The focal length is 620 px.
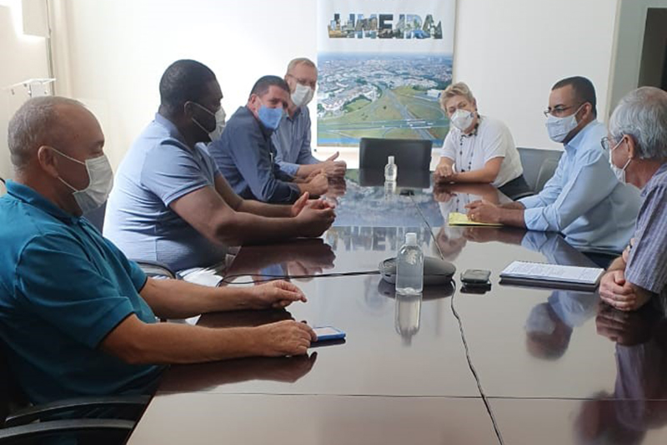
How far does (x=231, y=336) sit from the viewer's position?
4.32ft

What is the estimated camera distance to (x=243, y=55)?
502 cm

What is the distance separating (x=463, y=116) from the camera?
4191 mm

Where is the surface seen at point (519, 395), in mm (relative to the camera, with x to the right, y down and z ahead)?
(354, 329, 1188)

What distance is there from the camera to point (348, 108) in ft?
17.1

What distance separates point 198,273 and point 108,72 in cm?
322

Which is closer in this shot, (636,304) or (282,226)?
(636,304)

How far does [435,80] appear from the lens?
16.8 feet

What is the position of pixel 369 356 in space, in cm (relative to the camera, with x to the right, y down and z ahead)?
(8, 29, 135)

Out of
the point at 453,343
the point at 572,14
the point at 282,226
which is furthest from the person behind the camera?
the point at 572,14

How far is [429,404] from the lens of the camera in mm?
1147

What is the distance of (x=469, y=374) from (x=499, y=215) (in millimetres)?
1510

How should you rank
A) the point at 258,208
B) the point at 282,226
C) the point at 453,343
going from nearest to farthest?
the point at 453,343
the point at 282,226
the point at 258,208

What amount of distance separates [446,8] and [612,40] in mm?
1329

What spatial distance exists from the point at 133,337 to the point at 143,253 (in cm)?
115

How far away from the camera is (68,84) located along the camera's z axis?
498cm

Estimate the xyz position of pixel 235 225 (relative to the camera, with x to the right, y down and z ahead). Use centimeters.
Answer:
(-35, 1, 226)

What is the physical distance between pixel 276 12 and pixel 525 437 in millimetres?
4488

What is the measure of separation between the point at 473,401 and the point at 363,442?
25 cm

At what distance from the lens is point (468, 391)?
1194 mm

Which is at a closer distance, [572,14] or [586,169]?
[586,169]

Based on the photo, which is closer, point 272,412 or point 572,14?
point 272,412

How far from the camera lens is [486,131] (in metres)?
4.21
